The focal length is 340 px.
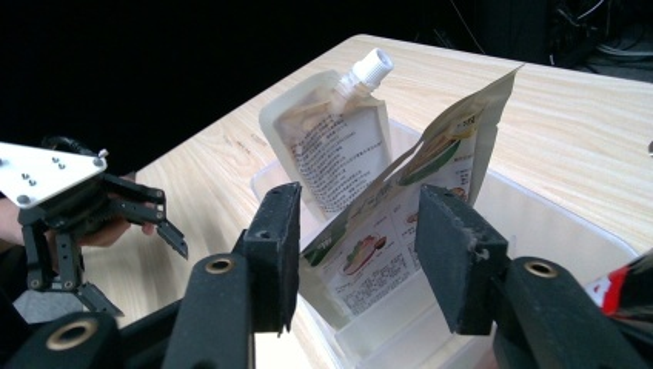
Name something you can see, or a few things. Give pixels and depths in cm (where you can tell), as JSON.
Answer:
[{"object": "white screw cap", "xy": [373, 68], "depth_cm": 20.4}, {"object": "flat printed green-and-white foil pouch", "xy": [401, 223]}]

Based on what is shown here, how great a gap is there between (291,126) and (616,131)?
1.017ft

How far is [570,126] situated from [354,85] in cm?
25.5

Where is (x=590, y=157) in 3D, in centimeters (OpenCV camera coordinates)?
(23.9, -2.4, 30.1)

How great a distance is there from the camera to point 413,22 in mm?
1398

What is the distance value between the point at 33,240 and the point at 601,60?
2022 mm

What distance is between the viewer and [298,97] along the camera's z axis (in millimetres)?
210

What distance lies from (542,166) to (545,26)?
4.262 ft

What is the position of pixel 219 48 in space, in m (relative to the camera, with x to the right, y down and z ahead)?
(-0.307, -0.393, 0.960)

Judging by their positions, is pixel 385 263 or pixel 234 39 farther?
pixel 234 39

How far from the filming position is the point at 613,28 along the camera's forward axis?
1.469 metres

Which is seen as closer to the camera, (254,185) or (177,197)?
(254,185)

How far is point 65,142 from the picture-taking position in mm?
276

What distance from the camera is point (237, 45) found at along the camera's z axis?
3.250 ft

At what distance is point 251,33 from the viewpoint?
1005 mm

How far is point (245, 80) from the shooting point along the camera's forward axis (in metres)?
1.035

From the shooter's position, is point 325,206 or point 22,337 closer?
point 325,206

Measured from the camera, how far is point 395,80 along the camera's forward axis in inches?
19.81
